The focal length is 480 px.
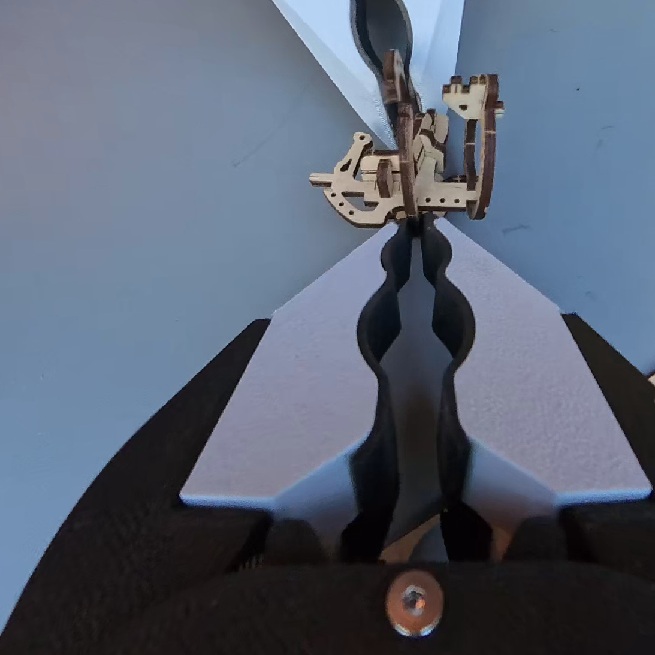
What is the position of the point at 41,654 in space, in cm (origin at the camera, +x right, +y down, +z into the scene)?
(-2.8, 3.2, 6.2)

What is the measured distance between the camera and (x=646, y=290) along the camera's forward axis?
137 mm

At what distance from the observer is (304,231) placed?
0.541 ft

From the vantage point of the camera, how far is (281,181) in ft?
0.558

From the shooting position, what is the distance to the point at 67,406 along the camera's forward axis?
6.66 inches

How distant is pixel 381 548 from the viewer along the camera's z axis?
5.58 inches

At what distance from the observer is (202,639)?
0.055m

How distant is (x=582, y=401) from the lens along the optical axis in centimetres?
7.3

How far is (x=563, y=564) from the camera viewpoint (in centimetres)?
5.4

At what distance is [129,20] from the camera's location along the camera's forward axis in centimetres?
19.7
